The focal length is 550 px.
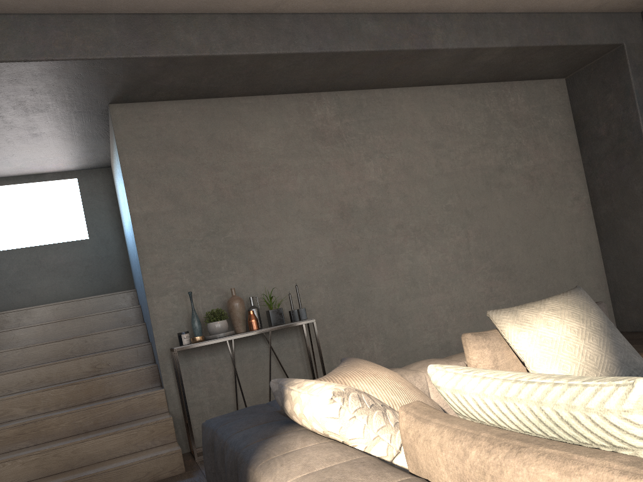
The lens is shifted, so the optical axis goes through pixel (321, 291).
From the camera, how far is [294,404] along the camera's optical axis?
1593 millimetres

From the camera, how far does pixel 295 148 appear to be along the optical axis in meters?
4.78

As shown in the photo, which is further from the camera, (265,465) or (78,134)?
(78,134)

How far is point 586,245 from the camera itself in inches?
229

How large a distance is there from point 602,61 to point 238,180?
380 cm

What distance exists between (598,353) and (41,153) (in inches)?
191

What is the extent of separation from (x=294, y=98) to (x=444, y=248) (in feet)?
6.32

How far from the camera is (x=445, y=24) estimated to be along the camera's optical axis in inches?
178

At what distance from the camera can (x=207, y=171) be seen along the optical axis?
14.8 ft

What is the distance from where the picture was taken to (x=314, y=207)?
4799 mm

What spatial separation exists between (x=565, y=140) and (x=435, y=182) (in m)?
1.70

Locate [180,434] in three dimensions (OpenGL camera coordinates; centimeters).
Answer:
(-108, -110, -426)

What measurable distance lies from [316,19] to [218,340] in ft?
8.19

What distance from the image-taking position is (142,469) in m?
3.60

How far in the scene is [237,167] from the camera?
4.59 m

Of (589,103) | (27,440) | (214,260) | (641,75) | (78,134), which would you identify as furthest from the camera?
(589,103)

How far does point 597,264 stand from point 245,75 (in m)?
4.08

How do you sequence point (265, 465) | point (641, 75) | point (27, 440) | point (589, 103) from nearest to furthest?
point (265, 465) → point (27, 440) → point (641, 75) → point (589, 103)

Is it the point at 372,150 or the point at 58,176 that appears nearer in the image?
the point at 372,150

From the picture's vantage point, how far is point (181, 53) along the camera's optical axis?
375 cm

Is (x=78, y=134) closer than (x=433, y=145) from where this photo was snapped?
Yes

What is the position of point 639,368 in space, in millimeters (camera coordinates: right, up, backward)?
(1288, -309, -2246)

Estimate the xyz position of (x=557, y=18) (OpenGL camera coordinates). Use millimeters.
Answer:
(2108, 2438, -4944)
